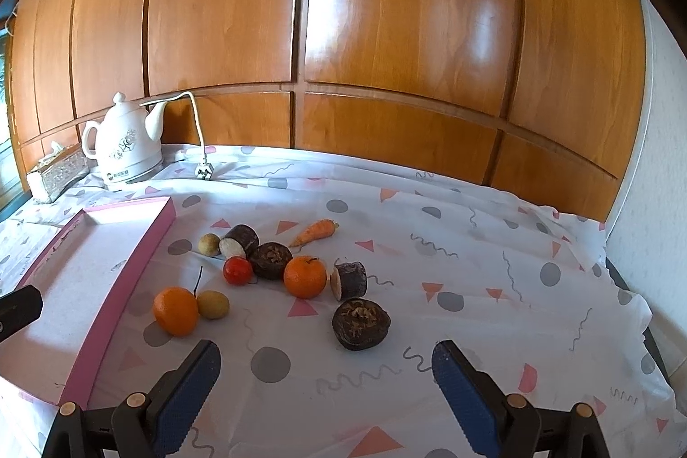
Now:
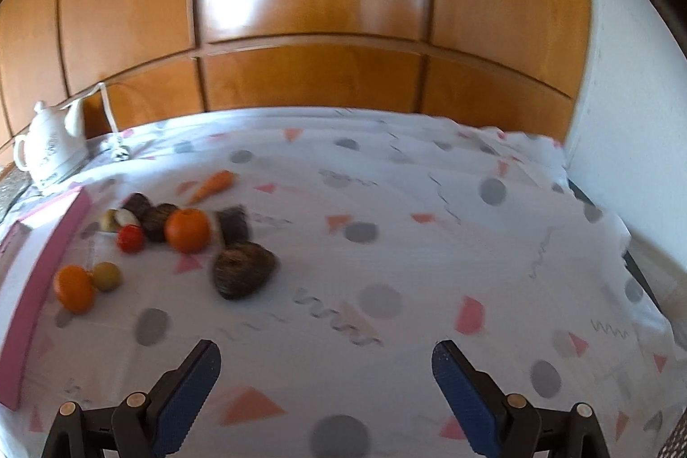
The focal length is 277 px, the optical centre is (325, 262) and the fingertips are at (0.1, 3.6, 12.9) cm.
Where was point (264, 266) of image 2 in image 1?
[384, 325]
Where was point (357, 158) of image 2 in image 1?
[442, 228]
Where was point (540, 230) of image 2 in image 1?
[582, 310]
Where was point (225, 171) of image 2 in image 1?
[327, 220]
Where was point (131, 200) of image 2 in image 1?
[239, 231]
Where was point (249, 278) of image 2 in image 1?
[372, 333]
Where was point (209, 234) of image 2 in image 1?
[325, 284]
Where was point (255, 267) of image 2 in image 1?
[378, 325]
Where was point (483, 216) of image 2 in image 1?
[540, 295]
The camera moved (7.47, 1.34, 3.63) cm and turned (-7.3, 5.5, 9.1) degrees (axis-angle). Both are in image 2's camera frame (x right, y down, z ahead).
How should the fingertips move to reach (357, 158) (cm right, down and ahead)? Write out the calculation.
Match in image 1: (442, 228)
Lens distortion: too large to triangulate
Depth by eye: about 32.6 cm
Right of the camera: about 3.9 cm
Down from the camera: about -12.9 cm
From the fingertips = (right, down, depth) - fingertips = (3.9, -12.9, 32.6) - (0.1, 3.6, 12.9) = (3.8, -16.5, 19.7) cm
Between the fingers? no
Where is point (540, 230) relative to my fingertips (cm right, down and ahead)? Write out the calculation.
Match in image 1: (582, 310)
Lens distortion: too large to triangulate
Depth by eye: about 23.4 cm
Right of the camera: about 23.6 cm
Down from the camera: about -3.5 cm
From the fingertips = (right, down, depth) - fingertips = (23.6, -3.5, 23.4) - (0.1, 3.6, 12.9) = (23.5, -7.1, 10.5) cm
Between the fingers? no
